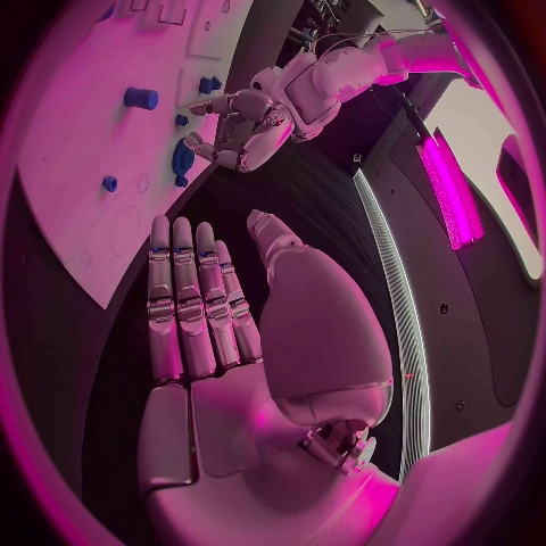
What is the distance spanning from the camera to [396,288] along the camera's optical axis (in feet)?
5.02

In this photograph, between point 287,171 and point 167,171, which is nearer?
point 167,171

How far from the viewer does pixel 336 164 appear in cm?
274.1

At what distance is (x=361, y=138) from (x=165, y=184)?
141.23 inches

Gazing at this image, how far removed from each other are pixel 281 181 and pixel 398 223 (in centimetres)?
172.7

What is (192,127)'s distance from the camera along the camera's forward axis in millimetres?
221

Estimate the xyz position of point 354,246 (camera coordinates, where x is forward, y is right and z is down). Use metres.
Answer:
(1.570, 0.971, -0.235)

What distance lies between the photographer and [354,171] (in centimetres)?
278.8

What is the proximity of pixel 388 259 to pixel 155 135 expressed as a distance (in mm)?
2429

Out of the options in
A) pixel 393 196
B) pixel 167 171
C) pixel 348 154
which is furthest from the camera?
pixel 348 154

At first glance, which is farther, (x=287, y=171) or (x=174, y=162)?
(x=287, y=171)

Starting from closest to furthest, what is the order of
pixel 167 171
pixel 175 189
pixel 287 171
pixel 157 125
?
pixel 157 125 < pixel 167 171 < pixel 175 189 < pixel 287 171

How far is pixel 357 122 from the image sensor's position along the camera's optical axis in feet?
6.99

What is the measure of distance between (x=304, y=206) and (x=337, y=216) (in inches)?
21.56

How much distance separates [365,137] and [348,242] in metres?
2.37

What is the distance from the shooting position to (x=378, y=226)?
2037mm

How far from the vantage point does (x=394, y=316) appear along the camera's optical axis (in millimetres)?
1459

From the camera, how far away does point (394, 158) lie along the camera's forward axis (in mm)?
1782

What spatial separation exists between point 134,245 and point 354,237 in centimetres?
195.8

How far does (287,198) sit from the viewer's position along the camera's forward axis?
125.5cm

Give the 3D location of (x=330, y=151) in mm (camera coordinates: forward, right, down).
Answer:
(2608, 1257, -1971)

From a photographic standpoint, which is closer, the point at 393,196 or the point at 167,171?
the point at 167,171

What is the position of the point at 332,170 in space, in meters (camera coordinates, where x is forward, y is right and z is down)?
(2.387, 1.152, -1.478)
